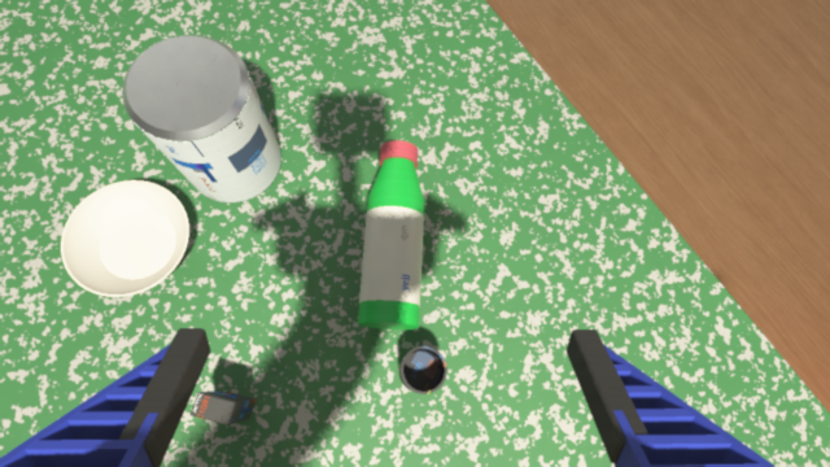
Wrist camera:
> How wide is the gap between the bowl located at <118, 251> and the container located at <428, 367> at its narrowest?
17.2 cm.
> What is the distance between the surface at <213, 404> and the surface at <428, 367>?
14.6 cm.
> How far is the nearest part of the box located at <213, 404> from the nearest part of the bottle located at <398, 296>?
8.7 cm.
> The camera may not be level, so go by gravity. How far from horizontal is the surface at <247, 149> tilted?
90°.
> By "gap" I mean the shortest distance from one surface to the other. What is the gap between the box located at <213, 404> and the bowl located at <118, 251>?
8.5 cm.
